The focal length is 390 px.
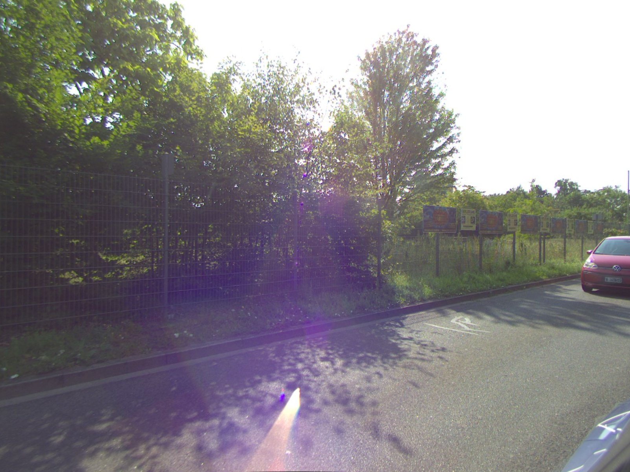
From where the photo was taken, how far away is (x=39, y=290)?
16.7 ft

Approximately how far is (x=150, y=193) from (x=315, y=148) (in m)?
3.84

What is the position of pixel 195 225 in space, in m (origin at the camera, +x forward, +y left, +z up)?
(6.83, 2.13, 0.19)

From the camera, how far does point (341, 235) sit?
876 cm

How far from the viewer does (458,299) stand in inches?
339

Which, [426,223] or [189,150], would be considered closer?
[189,150]

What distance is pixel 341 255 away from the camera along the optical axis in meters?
9.26

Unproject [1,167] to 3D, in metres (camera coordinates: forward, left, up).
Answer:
(4.42, 3.68, 0.77)

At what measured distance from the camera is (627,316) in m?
7.33

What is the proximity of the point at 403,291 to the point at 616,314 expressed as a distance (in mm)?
3785

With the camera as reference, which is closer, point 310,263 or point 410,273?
point 310,263

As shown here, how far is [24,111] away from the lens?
4.73 m

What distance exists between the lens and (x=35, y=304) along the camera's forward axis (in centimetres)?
526

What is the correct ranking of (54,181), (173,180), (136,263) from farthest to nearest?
(136,263), (173,180), (54,181)

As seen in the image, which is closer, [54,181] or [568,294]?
[54,181]

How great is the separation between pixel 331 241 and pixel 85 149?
531 cm

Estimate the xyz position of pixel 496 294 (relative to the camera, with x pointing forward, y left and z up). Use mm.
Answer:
(9596, -4346, -1343)

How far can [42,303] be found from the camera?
528 centimetres

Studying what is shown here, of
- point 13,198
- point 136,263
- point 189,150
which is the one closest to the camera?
point 13,198

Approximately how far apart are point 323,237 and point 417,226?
2.70 meters

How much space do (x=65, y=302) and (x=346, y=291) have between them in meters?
5.02

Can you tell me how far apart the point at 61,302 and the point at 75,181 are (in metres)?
1.84

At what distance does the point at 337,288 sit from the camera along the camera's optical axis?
28.6ft
